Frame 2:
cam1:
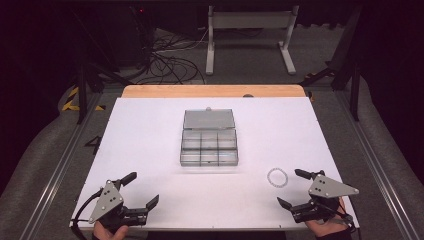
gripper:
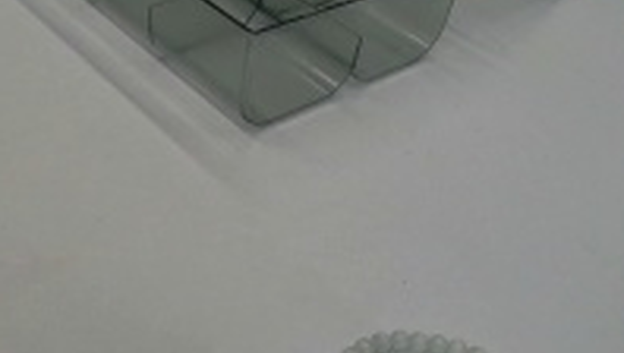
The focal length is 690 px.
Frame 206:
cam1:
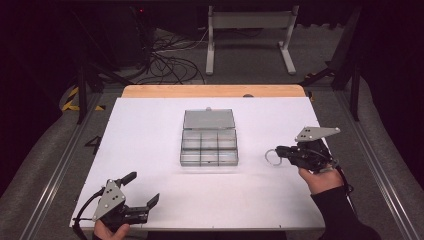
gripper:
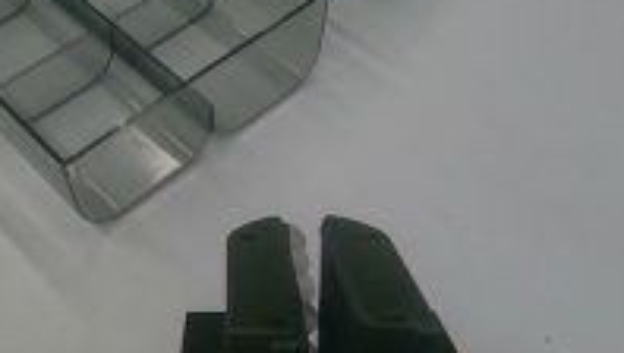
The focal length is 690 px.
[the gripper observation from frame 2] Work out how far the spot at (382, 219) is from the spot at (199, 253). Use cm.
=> About 6.7 centimetres, straight-line.
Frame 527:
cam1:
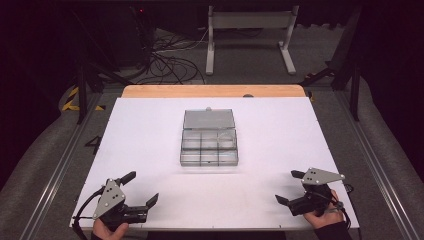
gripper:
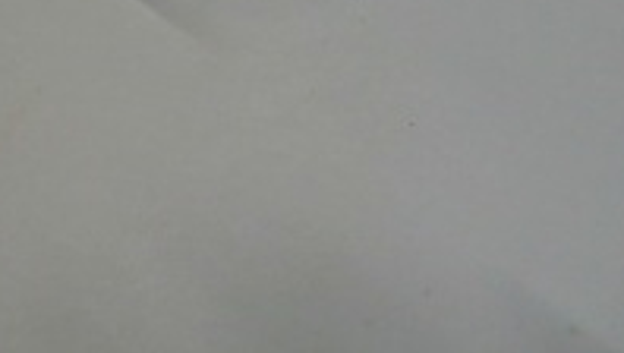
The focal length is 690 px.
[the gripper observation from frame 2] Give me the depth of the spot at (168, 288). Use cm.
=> Somewhere near 20.2 centimetres.
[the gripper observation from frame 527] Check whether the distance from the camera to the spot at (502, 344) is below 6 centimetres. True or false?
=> False
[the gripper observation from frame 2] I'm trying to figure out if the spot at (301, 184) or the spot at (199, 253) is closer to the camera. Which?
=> The spot at (199, 253) is closer.
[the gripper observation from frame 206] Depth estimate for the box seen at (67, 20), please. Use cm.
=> About 29.9 centimetres from the camera.
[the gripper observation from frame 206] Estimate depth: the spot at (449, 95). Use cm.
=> The depth is 29.9 centimetres.
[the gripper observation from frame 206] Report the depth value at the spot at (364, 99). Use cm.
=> I'd say 29.4 centimetres.
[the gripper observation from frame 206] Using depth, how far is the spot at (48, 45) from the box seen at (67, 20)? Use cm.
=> About 1.5 centimetres, straight-line.
